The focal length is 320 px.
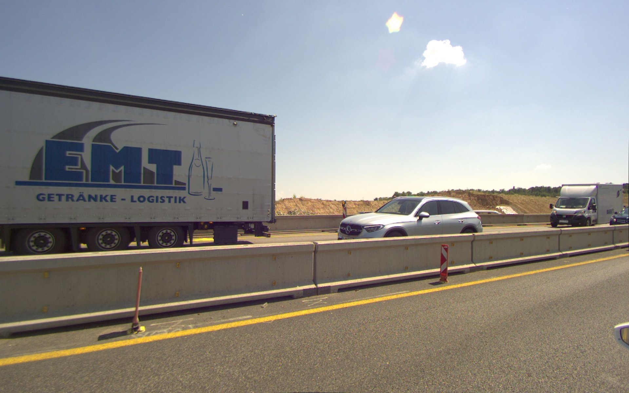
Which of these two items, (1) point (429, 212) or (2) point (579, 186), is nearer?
(1) point (429, 212)

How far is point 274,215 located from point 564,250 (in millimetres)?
8509

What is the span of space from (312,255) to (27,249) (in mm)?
9037

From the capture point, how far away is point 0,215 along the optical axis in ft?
23.1

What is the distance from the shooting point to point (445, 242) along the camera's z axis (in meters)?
6.38

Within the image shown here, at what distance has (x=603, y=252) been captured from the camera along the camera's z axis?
9.85m

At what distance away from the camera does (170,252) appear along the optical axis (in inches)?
160

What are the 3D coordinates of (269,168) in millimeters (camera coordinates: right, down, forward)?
(-1429, -881, 9713)

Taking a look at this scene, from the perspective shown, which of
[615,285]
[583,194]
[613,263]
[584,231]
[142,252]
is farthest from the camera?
[583,194]

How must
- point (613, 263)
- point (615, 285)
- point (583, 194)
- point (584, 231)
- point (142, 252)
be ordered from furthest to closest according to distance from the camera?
point (583, 194) > point (584, 231) > point (613, 263) > point (615, 285) > point (142, 252)

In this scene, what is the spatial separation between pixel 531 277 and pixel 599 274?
5.33 ft

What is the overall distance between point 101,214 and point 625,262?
1322 cm

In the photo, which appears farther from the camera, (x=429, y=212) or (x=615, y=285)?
(x=429, y=212)

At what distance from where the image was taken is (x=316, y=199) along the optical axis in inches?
2717

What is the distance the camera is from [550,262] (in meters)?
8.08

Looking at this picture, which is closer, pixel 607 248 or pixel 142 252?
pixel 142 252

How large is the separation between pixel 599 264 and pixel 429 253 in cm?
491

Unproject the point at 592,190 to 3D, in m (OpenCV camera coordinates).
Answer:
(18.80, -0.58, 21.98)

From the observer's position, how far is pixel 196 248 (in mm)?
4346

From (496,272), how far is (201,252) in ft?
19.7

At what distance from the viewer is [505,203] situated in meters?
78.3

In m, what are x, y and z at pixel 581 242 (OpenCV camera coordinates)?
(8.29, 1.33, 10.13)

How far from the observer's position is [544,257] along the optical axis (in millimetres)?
8844
